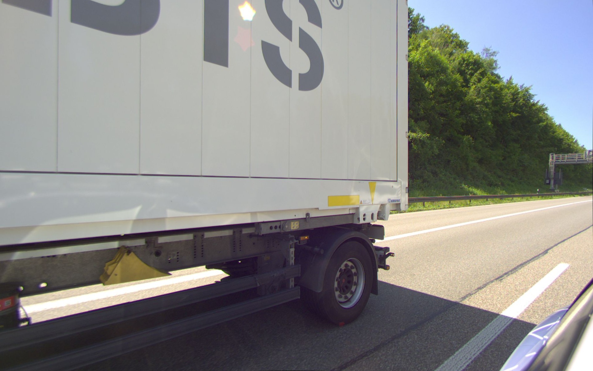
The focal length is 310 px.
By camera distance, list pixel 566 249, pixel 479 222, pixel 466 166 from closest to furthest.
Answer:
1. pixel 566 249
2. pixel 479 222
3. pixel 466 166

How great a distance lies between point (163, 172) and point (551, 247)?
898 centimetres

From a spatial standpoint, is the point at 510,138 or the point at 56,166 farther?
the point at 510,138

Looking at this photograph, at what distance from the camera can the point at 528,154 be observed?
5913 centimetres

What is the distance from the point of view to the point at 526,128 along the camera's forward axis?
66996 millimetres

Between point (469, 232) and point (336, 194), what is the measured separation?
8597 millimetres

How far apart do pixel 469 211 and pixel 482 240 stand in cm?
1021

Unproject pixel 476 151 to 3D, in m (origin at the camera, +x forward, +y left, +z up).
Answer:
(46.89, -28.10, 4.46)

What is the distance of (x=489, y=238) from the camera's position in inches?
339

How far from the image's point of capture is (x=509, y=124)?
56.8 m

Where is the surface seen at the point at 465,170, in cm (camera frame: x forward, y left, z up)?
(4206, -2371, 147)

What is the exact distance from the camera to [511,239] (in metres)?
8.57

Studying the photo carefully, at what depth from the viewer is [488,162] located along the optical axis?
51667 millimetres

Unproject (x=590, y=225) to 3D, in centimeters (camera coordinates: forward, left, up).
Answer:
(1163, -1130, -159)

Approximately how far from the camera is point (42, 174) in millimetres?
1592

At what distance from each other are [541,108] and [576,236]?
8340 centimetres

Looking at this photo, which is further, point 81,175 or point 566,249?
point 566,249

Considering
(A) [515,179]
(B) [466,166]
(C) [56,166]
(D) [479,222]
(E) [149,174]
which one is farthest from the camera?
(A) [515,179]

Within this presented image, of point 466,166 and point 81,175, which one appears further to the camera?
point 466,166

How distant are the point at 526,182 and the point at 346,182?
63267mm

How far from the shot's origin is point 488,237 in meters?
8.78

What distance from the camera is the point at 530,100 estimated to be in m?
65.7

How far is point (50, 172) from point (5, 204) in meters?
0.23
